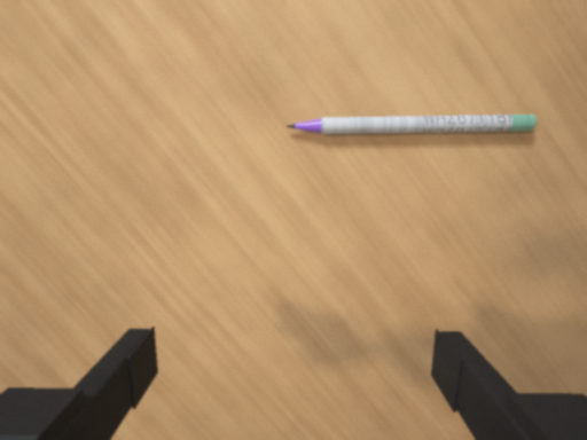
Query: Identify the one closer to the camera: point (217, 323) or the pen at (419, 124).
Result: The pen at (419, 124).
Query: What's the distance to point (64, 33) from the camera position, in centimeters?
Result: 16.9 centimetres.
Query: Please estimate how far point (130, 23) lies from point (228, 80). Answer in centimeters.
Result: 5.6 centimetres.
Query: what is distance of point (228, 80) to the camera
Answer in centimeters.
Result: 17.1 centimetres.
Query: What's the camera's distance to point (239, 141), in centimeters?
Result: 17.6 centimetres.
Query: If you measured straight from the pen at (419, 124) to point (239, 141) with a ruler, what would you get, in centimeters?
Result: 9.1 centimetres.
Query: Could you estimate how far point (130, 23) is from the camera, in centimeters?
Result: 16.8 centimetres.
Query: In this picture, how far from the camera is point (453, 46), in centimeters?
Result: 16.6 centimetres.
